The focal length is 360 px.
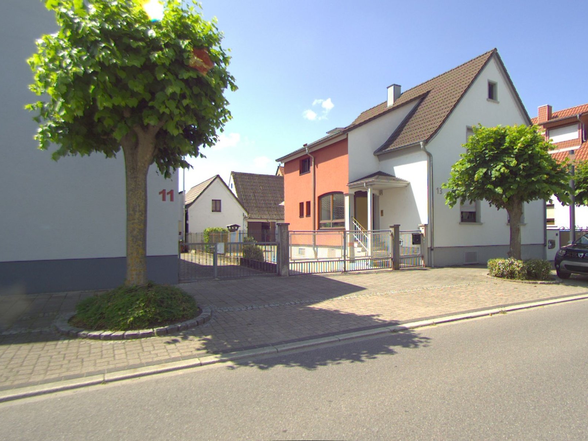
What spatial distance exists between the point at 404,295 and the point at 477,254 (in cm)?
911

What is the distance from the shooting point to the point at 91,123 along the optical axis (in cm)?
632

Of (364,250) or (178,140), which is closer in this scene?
(178,140)

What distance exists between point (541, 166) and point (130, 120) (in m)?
11.0

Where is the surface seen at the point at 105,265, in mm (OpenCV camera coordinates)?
(-4564, 1041, 9012)

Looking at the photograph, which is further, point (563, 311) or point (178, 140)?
point (563, 311)

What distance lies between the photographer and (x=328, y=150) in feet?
56.8

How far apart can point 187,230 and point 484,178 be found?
19.8 metres

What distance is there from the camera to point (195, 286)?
9519 mm

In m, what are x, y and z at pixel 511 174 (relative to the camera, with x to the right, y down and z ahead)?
(6.78, -1.37, 10.99)

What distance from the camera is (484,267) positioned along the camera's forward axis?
44.8 feet

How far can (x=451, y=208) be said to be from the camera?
1499cm

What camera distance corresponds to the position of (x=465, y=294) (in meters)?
8.61

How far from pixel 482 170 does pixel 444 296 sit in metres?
4.80

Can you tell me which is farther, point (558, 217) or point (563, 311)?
point (558, 217)

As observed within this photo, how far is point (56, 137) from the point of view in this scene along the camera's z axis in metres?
5.81

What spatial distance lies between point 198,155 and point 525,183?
31.7ft

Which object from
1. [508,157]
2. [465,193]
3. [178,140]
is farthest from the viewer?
[465,193]

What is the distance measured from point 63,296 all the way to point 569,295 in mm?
11809

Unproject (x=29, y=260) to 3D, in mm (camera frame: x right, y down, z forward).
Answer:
(-5850, 844, 8307)

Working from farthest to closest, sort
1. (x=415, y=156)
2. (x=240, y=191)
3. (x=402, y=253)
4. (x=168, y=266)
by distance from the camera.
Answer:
(x=240, y=191)
(x=415, y=156)
(x=402, y=253)
(x=168, y=266)

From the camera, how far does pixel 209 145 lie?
6989 millimetres

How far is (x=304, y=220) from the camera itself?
1944 cm
